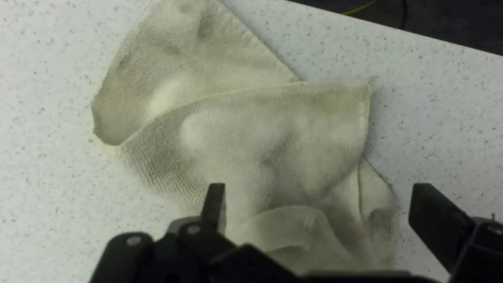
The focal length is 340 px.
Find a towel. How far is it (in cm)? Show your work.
Position in the image: (248, 141)
Opposite edges: (115, 56), (394, 215)
Span in the image = √((394 - 115)² + (215 - 56)²) = 321 px
Real span ≈ 21.0 cm
Distance from the camera = focal length × real span / span in the image = 340 × 21.0 / 321 = 22.2 cm
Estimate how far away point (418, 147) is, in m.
0.235
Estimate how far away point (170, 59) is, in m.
0.212
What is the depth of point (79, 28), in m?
0.212
